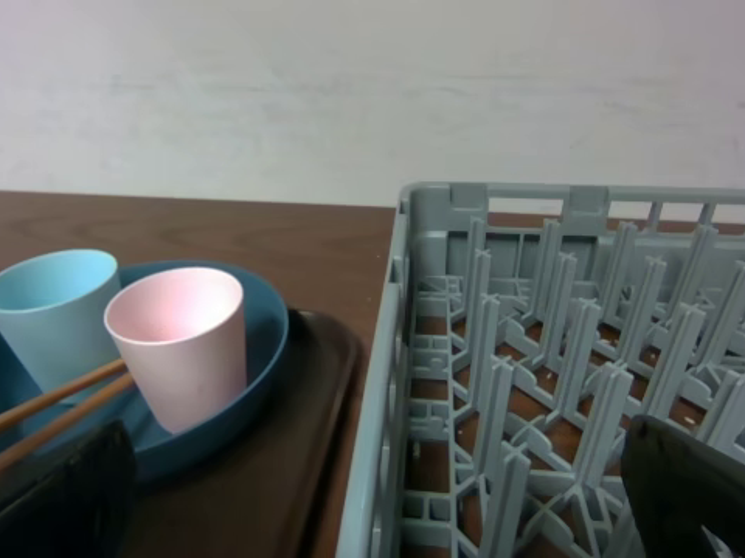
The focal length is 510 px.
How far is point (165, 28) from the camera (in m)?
0.537
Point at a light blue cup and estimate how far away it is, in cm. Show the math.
Location: (55, 307)
Opposite edges: (5, 340), (118, 285)
Apparent size = sqrt((118 - 5)**2 + (340 - 285)**2) = 126 px
True size ~ 6.9 cm
Depth = focal length * true size / apparent size = 510 * 6.9 / 126 = 27.9 cm
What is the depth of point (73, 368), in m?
0.303
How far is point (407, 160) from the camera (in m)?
0.568
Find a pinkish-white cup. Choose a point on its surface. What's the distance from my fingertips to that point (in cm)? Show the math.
Where the fingertips would meet: pixel (365, 461), depth ~ 9.5 cm
Pinkish-white cup: pixel (176, 312), depth ~ 31.2 cm
Ahead = object depth - fingertip depth = 31.2 - 9.5 = 21.7 cm
Right of the fingertips ~ -11.8 cm
Down from the fingertips ~ -1.3 cm
Distance = sqrt(ahead**2 + right**2 + down**2) = sqrt(21.7**2 + (-11.8)**2 + (-1.3)**2) = 24.7 cm
